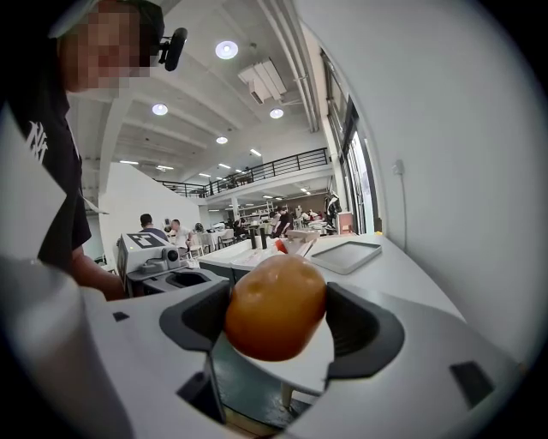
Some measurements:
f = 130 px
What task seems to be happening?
A gripper seems to be picking up or moving a rounded orange-brown object near a white table.
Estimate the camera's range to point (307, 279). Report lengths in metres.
0.07
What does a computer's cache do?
It keeps frequently used data close at hand so it can be accessed faster.
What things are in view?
Gripper jaws, rounded orange-brown object, tray, white table, people, railing, ceiling lights.
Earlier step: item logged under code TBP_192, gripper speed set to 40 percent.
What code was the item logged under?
TBP_192
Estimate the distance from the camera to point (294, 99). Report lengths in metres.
3.76
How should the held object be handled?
Grip it gently but firmly around its middle, since its rounded shape could slip or be squashed.
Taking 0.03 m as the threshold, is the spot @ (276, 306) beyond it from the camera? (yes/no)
Yes
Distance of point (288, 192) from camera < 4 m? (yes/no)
No
